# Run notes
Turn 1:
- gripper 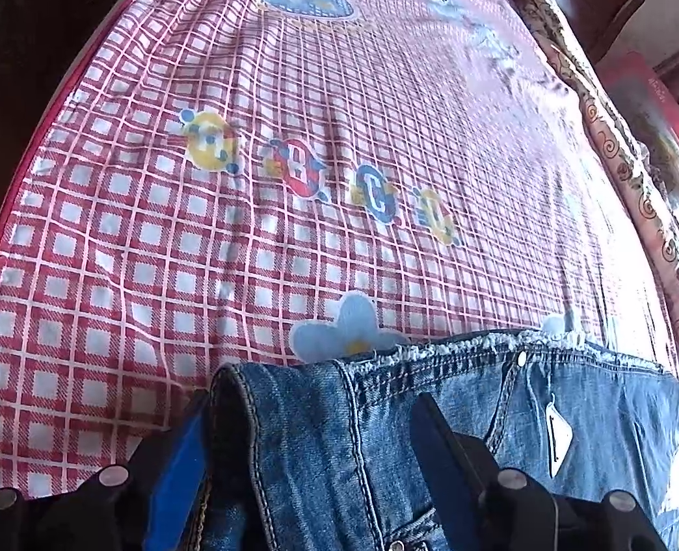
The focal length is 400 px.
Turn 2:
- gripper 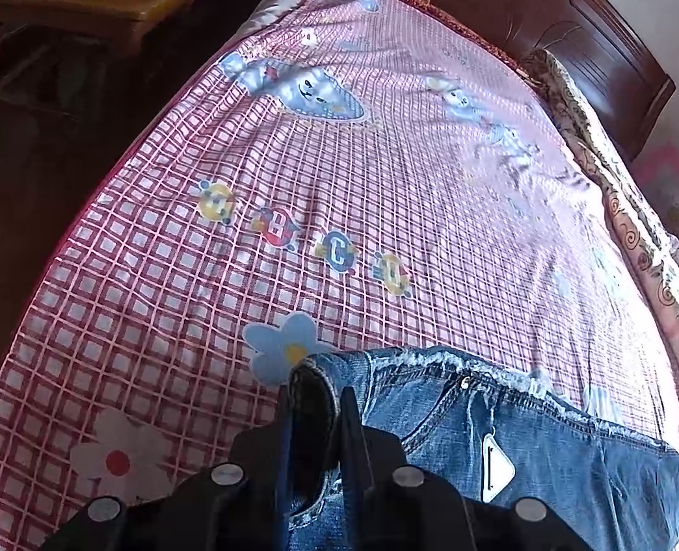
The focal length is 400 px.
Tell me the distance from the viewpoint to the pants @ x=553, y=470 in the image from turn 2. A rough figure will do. approx. 25 cm
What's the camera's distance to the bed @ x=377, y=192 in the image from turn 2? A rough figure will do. approx. 34 cm
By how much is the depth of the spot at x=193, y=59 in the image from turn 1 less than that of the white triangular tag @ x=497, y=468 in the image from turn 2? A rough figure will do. 5 cm
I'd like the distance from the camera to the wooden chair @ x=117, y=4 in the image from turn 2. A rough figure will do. approx. 44 cm
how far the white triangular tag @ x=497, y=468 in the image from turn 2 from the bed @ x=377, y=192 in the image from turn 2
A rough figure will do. approx. 24 cm
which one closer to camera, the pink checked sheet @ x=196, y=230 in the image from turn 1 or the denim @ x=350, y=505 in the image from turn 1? the denim
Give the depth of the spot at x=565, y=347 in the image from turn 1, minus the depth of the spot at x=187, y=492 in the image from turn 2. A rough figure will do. 16 cm
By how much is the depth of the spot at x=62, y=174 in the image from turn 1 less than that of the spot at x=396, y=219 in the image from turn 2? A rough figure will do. 22 cm
